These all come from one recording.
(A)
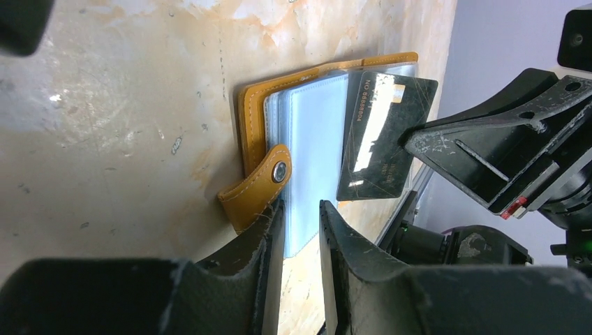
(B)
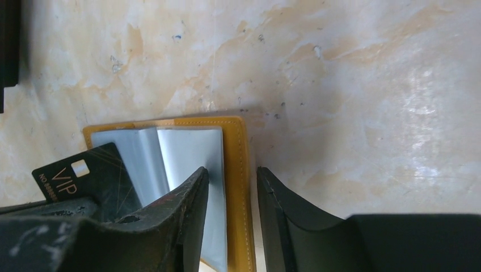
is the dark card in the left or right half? left
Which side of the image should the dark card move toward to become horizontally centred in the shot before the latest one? left
